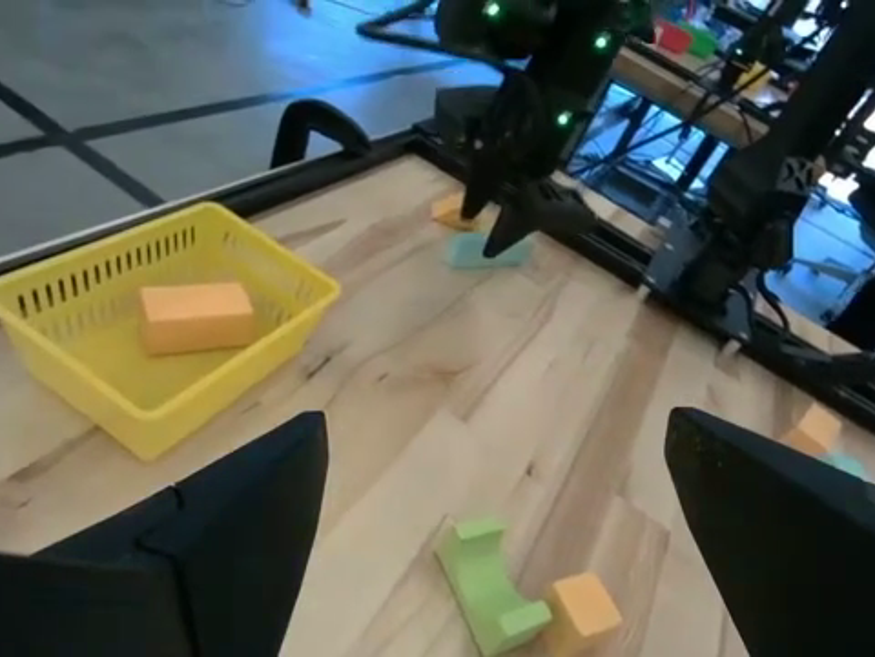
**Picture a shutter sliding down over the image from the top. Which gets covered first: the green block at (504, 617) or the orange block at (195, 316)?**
the orange block

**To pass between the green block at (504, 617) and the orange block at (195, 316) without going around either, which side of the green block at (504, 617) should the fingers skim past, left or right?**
left

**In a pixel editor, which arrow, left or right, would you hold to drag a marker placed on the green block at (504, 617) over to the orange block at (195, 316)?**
left

